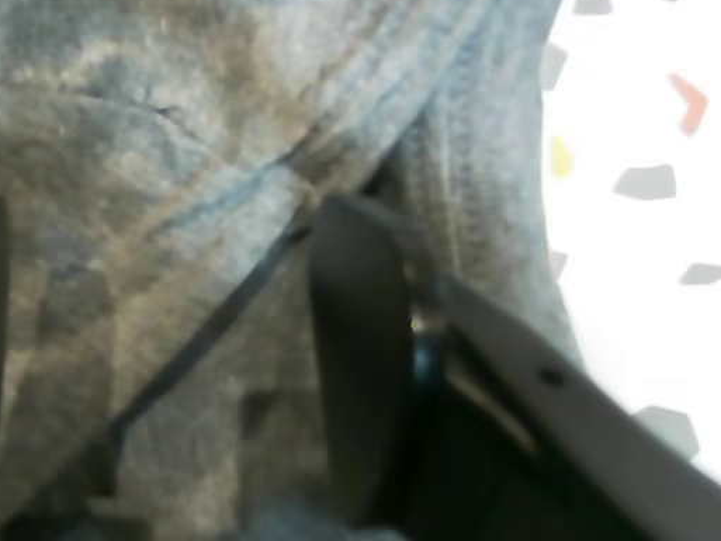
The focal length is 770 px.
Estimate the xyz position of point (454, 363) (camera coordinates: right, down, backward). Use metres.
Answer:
(0.009, 0.010, -0.087)

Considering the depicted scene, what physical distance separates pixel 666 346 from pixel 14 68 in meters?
0.132

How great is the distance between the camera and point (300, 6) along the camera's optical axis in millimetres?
143

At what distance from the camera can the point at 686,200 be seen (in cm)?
16.4

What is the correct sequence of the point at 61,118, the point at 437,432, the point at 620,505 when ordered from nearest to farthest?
the point at 620,505 → the point at 437,432 → the point at 61,118

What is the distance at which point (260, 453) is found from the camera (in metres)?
0.148

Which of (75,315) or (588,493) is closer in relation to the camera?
(588,493)

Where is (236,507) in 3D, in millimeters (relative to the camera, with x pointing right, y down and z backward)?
(-24, 47, -148)

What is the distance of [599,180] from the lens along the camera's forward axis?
16.3 cm

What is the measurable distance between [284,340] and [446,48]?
0.059 metres

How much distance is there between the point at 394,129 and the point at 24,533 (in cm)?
10.8

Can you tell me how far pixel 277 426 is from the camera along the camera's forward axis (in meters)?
0.148

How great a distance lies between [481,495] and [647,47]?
10.8 centimetres

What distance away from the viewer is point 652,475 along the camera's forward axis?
2.82 inches

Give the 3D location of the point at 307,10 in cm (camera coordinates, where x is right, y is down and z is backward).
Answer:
(-1.0, -4.6, -14.3)

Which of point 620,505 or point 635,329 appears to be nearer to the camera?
point 620,505

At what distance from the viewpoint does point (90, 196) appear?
138 mm

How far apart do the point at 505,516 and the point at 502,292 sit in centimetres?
7.9

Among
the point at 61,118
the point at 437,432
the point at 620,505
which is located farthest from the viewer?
the point at 61,118

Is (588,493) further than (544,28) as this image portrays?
No

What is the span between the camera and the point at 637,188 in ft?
0.536

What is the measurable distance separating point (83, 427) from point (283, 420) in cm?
3.9

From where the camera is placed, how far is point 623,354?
0.542 feet
